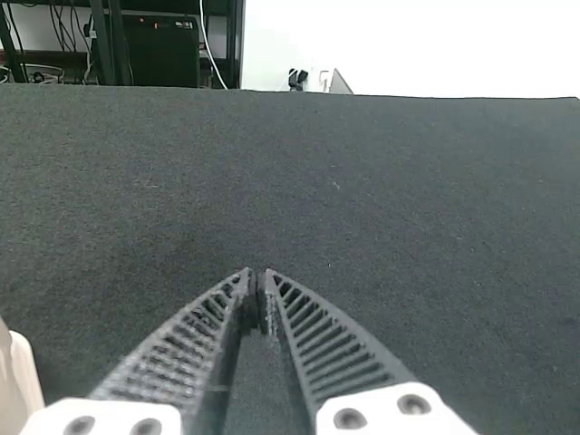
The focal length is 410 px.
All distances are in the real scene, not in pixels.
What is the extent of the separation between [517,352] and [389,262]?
104 mm

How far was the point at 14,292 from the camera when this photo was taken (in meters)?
0.27

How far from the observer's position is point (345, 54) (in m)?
1.43

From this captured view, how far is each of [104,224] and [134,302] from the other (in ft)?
0.26

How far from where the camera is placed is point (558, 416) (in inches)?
9.76

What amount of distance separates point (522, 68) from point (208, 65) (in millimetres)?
1273

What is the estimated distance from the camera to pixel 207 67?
185.0 centimetres

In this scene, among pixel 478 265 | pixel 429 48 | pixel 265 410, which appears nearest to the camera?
pixel 265 410

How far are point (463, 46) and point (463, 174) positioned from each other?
0.87 metres

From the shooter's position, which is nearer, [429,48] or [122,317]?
[122,317]

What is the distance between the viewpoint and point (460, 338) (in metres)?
0.28

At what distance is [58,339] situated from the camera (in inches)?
10.01

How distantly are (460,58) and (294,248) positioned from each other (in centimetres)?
105.1

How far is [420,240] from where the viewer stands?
0.35 metres

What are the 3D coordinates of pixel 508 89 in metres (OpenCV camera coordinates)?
(0.589, -0.322, 1.088)

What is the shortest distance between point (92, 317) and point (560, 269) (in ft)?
1.18

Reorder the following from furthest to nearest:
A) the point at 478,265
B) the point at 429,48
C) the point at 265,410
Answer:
the point at 429,48, the point at 478,265, the point at 265,410

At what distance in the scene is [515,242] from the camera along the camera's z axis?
14.08 inches

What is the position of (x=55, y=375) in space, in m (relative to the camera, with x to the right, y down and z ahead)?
(-0.132, 0.095, 0.238)

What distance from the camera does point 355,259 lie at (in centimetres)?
32.5

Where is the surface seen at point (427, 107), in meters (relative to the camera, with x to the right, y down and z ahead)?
(0.181, -0.133, 0.526)

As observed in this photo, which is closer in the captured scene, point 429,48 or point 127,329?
point 127,329

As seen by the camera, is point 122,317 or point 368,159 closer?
point 122,317
